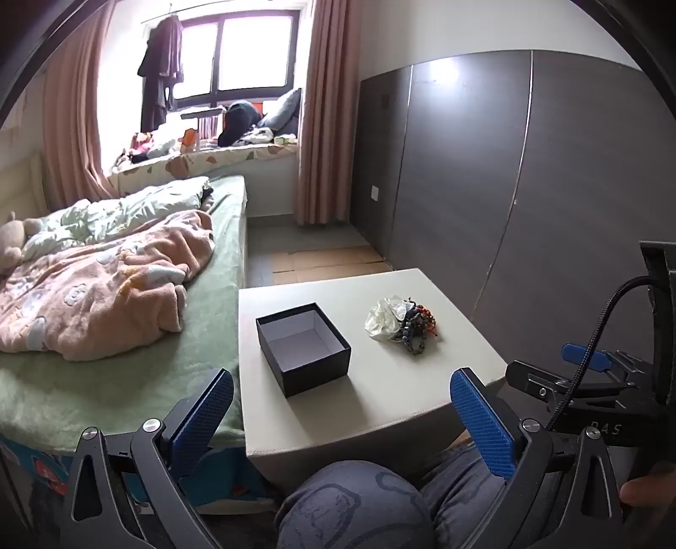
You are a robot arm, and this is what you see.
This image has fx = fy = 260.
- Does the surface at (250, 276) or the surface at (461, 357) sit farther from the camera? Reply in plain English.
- Between the surface at (250, 276) and the surface at (461, 357), the object deeper in the scene is the surface at (250, 276).
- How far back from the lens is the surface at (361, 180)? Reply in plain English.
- The camera is separated from the surface at (361, 180) by 173.4cm.
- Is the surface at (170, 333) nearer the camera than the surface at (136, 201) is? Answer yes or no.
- Yes
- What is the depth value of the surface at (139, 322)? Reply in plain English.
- The estimated depth of the surface at (139, 322) from the camera is 35.1cm.
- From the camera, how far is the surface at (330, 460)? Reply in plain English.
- From where the picture was taken, the surface at (330, 460) is about 31.1cm away.
